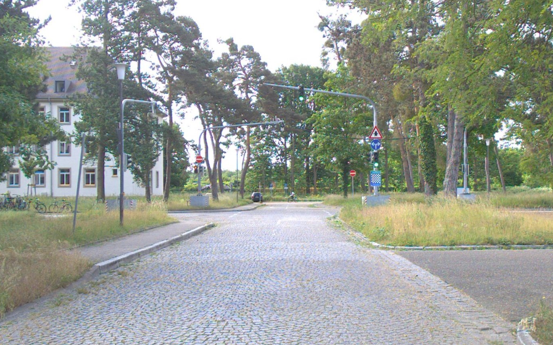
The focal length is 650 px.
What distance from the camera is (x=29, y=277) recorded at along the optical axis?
10.1 metres

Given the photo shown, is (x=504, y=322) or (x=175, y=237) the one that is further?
(x=175, y=237)

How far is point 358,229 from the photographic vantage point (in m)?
24.3

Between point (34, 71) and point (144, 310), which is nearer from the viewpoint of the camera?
point (144, 310)

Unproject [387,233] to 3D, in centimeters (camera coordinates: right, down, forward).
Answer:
(338, 176, 1954)

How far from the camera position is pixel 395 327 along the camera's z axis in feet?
23.8

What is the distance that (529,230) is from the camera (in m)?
18.4

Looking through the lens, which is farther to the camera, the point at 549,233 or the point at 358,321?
the point at 549,233

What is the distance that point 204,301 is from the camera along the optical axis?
9.07 meters

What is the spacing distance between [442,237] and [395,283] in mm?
7380

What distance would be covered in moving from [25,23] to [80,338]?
629cm

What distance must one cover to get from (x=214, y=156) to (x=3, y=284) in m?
64.8

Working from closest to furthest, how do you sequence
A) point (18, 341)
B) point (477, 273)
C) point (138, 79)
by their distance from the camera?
point (18, 341), point (477, 273), point (138, 79)

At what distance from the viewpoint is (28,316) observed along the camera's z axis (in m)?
8.72

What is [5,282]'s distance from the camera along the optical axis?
902 centimetres

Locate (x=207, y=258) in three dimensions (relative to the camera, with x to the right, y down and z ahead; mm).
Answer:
(-1548, 1850, 14592)

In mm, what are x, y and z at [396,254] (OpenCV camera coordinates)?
(2995, 1954, 16033)

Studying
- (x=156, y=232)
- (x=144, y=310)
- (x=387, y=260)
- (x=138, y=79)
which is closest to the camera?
(x=144, y=310)

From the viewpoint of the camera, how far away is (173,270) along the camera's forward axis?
42.0 ft

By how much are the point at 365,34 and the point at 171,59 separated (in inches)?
1853

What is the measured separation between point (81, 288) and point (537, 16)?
26.1 feet

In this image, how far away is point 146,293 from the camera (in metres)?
9.82

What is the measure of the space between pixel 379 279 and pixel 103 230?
36.7ft
